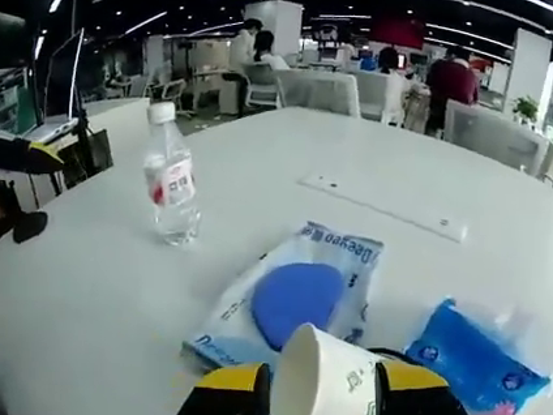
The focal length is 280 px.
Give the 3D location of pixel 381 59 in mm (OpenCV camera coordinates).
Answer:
(1102, -1714, 2632)

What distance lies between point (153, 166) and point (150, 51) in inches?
238.74

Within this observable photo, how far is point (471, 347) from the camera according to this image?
0.165 m

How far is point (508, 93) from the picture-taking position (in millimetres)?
3206

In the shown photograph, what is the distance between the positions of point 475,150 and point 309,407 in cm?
117.2

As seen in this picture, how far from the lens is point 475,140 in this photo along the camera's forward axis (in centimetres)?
89.0

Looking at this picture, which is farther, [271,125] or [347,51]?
[347,51]

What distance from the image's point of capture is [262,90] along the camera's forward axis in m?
3.172

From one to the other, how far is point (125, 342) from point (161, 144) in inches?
8.61

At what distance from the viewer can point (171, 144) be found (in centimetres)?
29.9

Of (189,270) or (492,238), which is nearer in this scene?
(189,270)

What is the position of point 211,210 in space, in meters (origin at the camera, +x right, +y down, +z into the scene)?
(-0.106, 0.004, 0.446)

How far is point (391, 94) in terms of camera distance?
232.0 centimetres

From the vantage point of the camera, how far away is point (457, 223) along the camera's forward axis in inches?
16.32

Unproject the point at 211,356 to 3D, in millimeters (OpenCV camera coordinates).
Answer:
(-61, 129, 213)

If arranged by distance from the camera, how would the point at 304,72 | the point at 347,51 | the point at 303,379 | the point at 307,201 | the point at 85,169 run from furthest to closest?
the point at 347,51 → the point at 304,72 → the point at 85,169 → the point at 307,201 → the point at 303,379

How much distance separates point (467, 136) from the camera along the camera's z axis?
91.4cm

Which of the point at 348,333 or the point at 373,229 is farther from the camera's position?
the point at 373,229

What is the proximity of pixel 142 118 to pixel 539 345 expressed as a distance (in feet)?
8.355

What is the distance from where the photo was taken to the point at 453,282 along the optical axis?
0.297m

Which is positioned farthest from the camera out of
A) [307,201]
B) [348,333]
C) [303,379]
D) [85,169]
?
[85,169]

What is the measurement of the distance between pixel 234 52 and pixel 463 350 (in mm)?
4098

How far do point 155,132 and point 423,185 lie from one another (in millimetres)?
518
